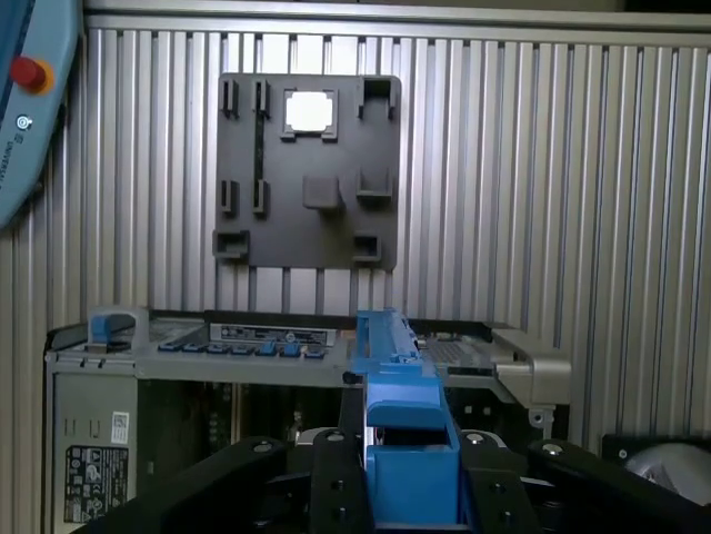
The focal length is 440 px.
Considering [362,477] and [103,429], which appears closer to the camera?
[362,477]

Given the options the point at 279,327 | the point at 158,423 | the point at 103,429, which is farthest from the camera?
the point at 279,327

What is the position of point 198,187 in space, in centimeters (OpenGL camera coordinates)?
(-17.9, 9.8, -50.2)

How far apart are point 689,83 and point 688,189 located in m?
0.12

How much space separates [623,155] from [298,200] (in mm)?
379

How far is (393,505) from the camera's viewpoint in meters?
0.10

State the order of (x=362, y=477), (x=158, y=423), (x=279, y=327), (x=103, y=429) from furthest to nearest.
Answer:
(x=279, y=327) > (x=158, y=423) > (x=103, y=429) > (x=362, y=477)

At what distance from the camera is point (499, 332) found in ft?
1.43

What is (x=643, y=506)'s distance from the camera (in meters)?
0.09

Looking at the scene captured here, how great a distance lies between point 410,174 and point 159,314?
32.9 centimetres

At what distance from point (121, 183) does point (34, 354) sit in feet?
0.74

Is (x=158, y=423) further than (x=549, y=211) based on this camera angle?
No

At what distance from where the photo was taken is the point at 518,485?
90 millimetres

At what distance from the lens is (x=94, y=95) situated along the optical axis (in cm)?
50.1

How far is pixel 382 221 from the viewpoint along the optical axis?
0.50 m

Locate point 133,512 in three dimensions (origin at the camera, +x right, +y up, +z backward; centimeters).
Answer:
(-4.1, -4.5, -8.1)

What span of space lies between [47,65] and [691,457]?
821mm

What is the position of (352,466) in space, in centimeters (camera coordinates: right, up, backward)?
(-0.1, -4.4, -10.0)

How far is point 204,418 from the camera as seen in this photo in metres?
0.49

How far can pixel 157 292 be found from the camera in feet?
1.65

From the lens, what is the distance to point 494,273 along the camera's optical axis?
0.50 m

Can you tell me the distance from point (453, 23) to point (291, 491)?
541 mm

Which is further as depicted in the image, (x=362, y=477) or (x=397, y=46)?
(x=397, y=46)
